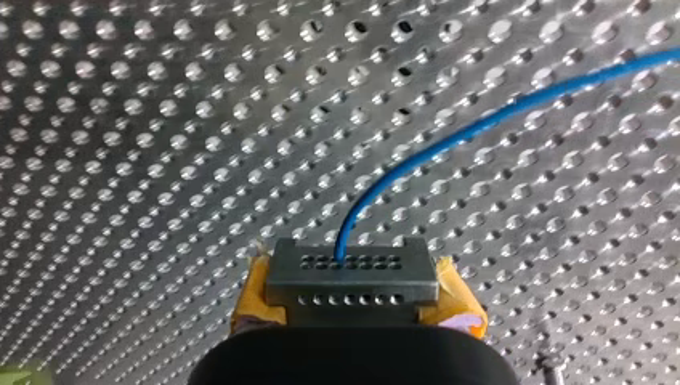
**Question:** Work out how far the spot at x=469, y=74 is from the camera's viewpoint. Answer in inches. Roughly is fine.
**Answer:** 8 inches, roughly.

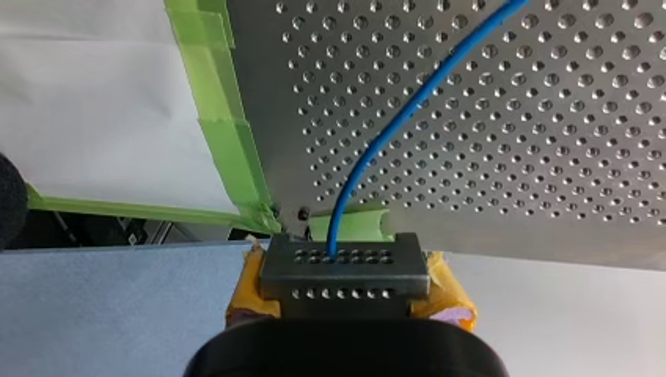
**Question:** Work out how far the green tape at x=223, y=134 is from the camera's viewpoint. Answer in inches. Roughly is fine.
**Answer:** 16 inches, roughly.

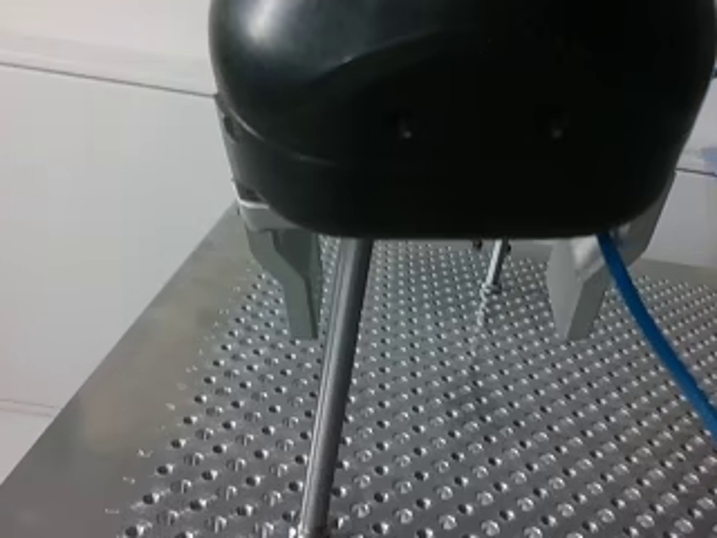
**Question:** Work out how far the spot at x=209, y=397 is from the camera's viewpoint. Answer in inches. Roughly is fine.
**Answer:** 15 inches, roughly.

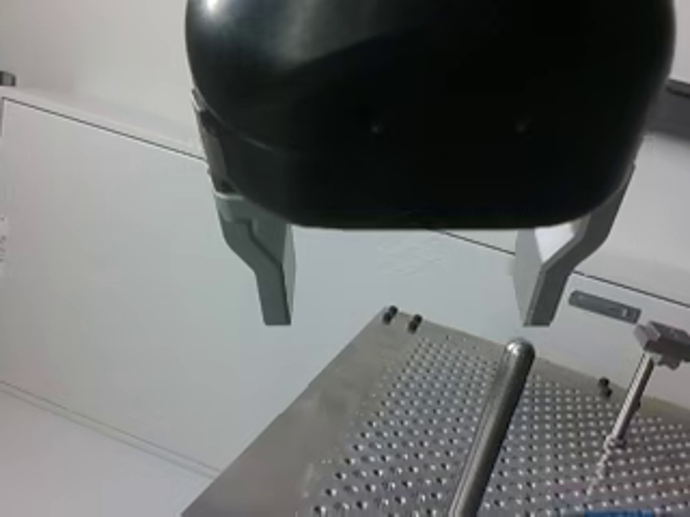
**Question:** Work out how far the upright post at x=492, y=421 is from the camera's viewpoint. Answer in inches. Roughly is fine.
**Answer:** 10 inches, roughly.

